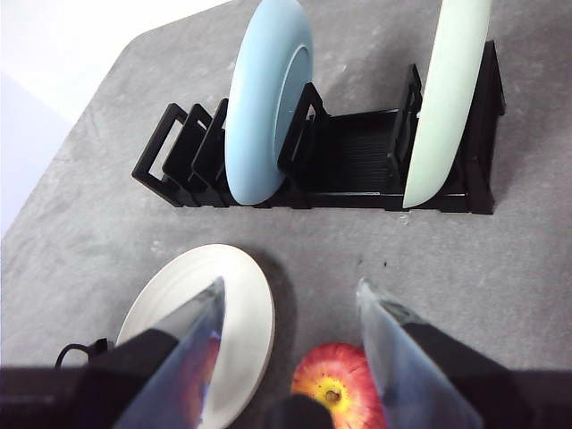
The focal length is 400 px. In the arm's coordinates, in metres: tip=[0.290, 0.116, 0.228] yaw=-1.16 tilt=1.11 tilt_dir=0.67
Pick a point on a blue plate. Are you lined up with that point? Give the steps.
Blue plate: at (265, 97)
Where the gripper would land if it went straight down: (428, 422)
Error right in the image ≈ -0.047 m
Error up in the image ≈ 0.199 m
Image right, in the arm's axes = (cos(yaw), sin(yaw)) = (cos(-1.16), sin(-1.16)) = (0.399, -0.917)
Image up, in the arm's axes = (-sin(yaw), cos(yaw)) = (0.917, 0.399)
Move = error right × image right + error up × image up = -0.047 × (0.399, -0.917) + 0.199 × (0.917, 0.399) = (0.164, 0.123) m
New position = tip + move = (0.290, 0.116) + (0.164, 0.123) = (0.454, 0.239) m
Length of the move = √(0.164² + 0.123²) = 0.205 m
Lined up (within 0.02 m)? 0.205 ≥ 0.02, so no
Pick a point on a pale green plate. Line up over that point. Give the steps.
Pale green plate: at (447, 97)
Where the gripper would land if it went straight down: (428, 422)
Error right in the image ≈ 0.070 m
Error up in the image ≈ 0.129 m
Image right, in the arm's axes = (cos(yaw), sin(yaw)) = (cos(-1.16), sin(-1.16)) = (0.399, -0.917)
Image up, in the arm's axes = (-sin(yaw), cos(yaw)) = (0.917, 0.399)
Move = error right × image right + error up × image up = 0.070 × (0.399, -0.917) + 0.129 × (0.917, 0.399) = (0.146, -0.013) m
New position = tip + move = (0.290, 0.116) + (0.146, -0.013) = (0.436, 0.103) m
Length of the move = √(0.146² + (-0.013)²) = 0.147 m
Already lined up (within 0.02 m)? 0.147 ≥ 0.02, so no
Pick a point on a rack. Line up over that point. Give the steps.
Rack: at (358, 171)
Where the gripper would land if it went straight down: (428, 422)
Error right in the image ≈ -0.018 m
Error up in the image ≈ 0.236 m
Image right, in the arm's axes = (cos(yaw), sin(yaw)) = (cos(-1.16), sin(-1.16)) = (0.399, -0.917)
Image up, in the arm's axes = (-sin(yaw), cos(yaw)) = (0.917, 0.399)
Move = error right × image right + error up × image up = -0.018 × (0.399, -0.917) + 0.236 × (0.917, 0.399) = (0.209, 0.111) m
New position = tip + move = (0.290, 0.116) + (0.209, 0.111) = (0.499, 0.227) m
Length of the move = √(0.209² + 0.111²) = 0.237 m
Already lined up (within 0.02 m)? 0.237 ≥ 0.02, so no
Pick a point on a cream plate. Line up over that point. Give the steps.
Cream plate: at (241, 313)
Where the gripper would land if it went straight down: (428, 422)
Error right in the image ≈ -0.160 m
Error up in the image ≈ 0.111 m
Image right, in the arm's axes = (cos(yaw), sin(yaw)) = (cos(-1.16), sin(-1.16)) = (0.399, -0.917)
Image up, in the arm's axes = (-sin(yaw), cos(yaw)) = (0.917, 0.399)
Move = error right × image right + error up × image up = -0.160 × (0.399, -0.917) + 0.111 × (0.917, 0.399) = (0.038, 0.191) m
New position = tip + move = (0.290, 0.116) + (0.038, 0.191) = (0.328, 0.307) m
Length of the move = √(0.038² + 0.191²) = 0.195 m
Already lined up (within 0.02 m)? 0.195 ≥ 0.02, so no
